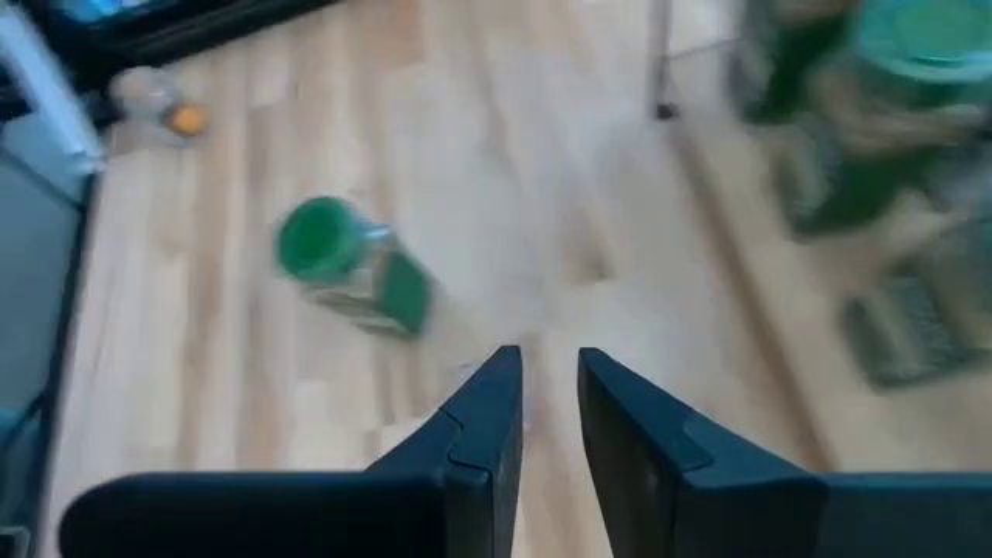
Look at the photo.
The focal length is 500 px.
Teleop here, how wide is the green-capped spice jar at pixel (349, 264) so I can set the jaws? I need it in cm. Digits only.
5.0

Width of the green cap at pixel (318, 241) please. I need it in cm. Digits only.
4.3

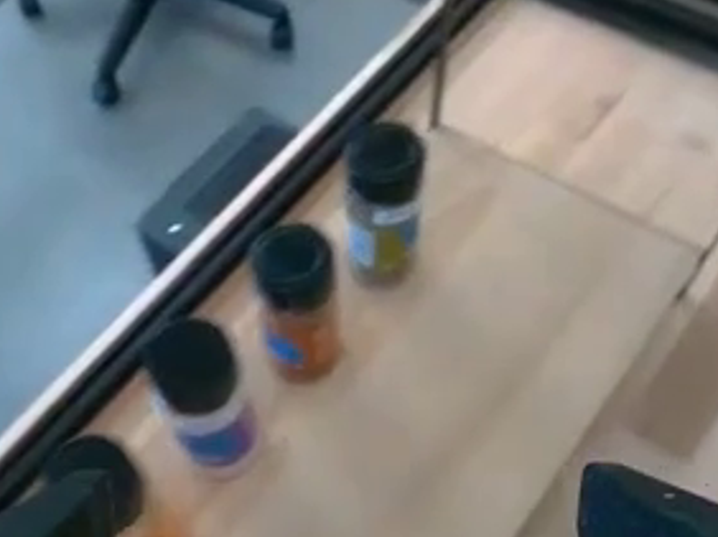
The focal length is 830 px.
Teleop here, how wide is the black cap at pixel (192, 367) so I can set the jaws? I need it in cm. Digits only.
3.9

Width of the orange-labelled jar at pixel (294, 260) please. I need it in cm. Digits only.
3.6

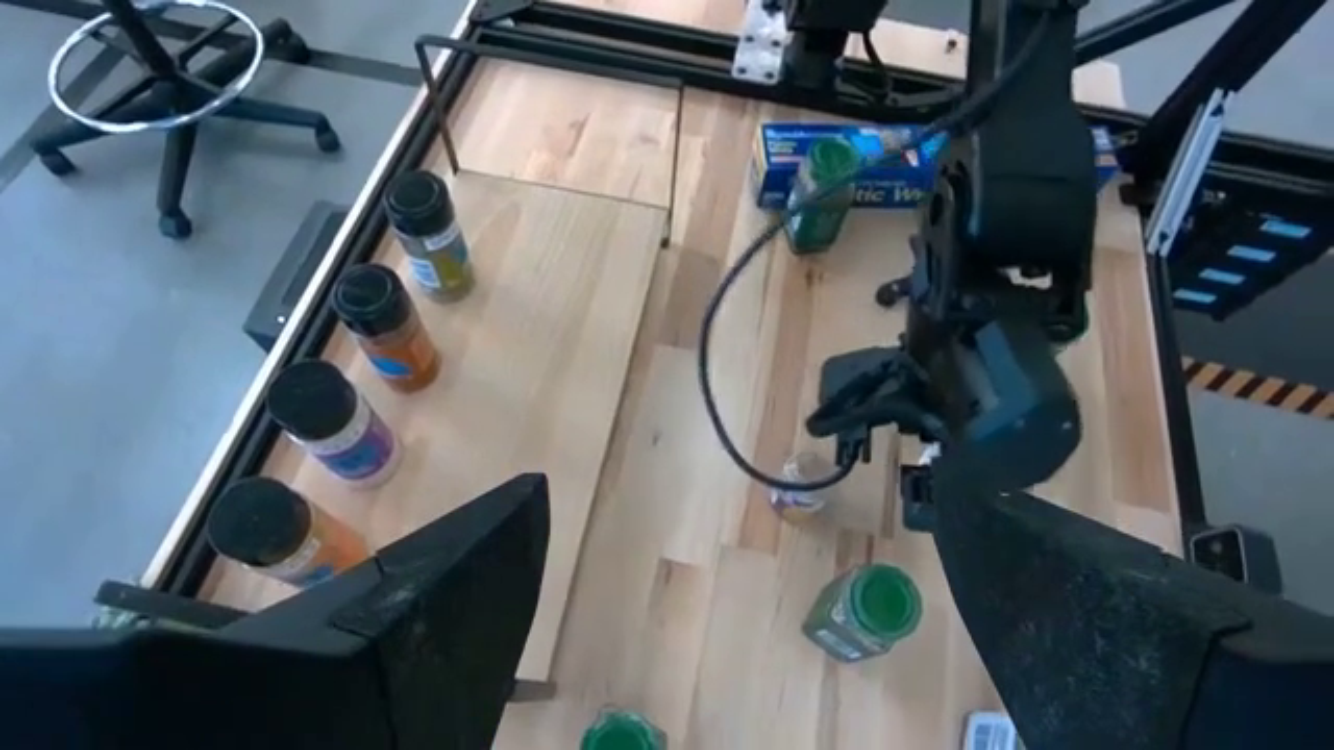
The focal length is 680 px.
Teleop here, how wide is the jar at pixel (372, 303) so I can set the jaws? I need it in cm. Digits only.
4.2

